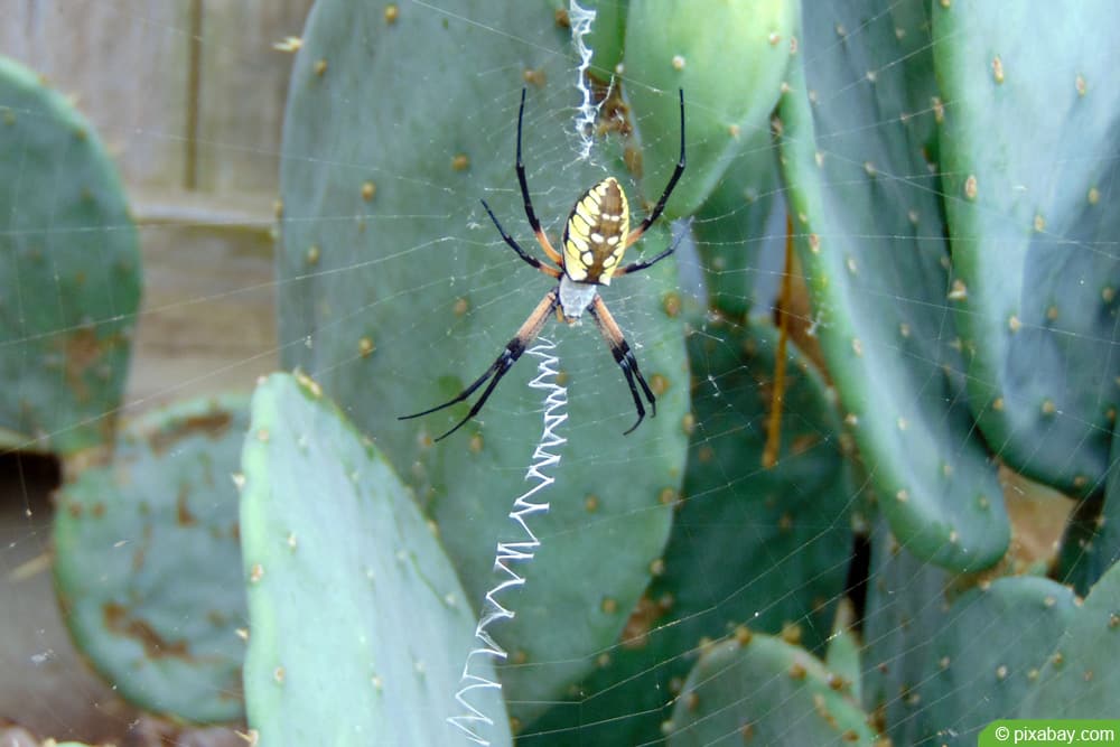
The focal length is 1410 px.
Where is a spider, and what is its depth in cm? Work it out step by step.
Position in the image: (577, 277)
Opposite edges: (442, 438), (678, 92)
Size in pixels = sqrt((678 - 442)**2 + (438 - 92)**2) = 419 px
Actual size ~ 7.2 cm
Depth = focal length * actual size / size in pixels = 1410 * 7.2 / 419 = 24.2 cm
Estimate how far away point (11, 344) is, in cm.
26.9
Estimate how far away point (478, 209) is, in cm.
22.2
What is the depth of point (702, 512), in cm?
25.0
